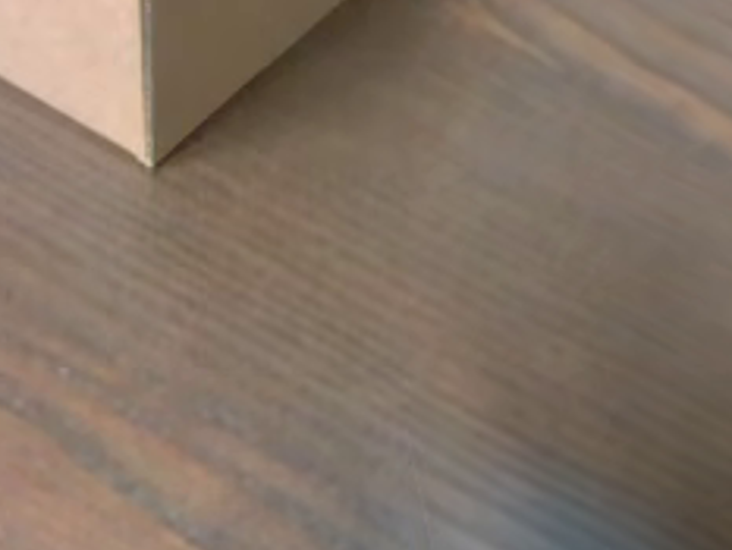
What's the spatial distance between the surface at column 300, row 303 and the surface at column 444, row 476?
5.3 cm.

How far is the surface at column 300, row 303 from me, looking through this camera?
24.5 cm.

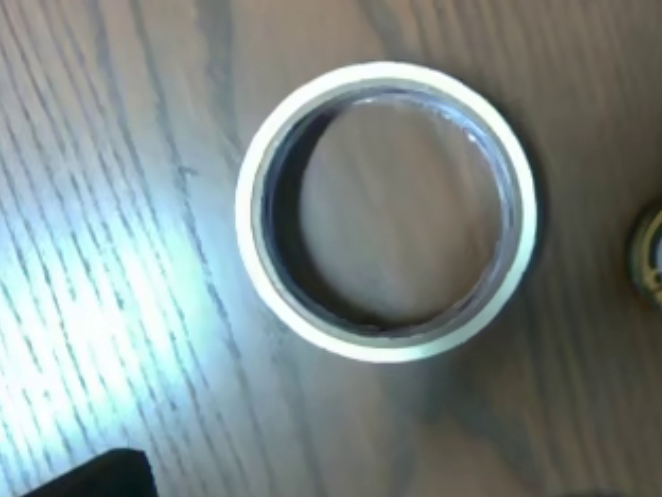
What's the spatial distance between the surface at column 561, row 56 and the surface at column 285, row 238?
11.2 cm.

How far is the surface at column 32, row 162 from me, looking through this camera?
23.8 cm.

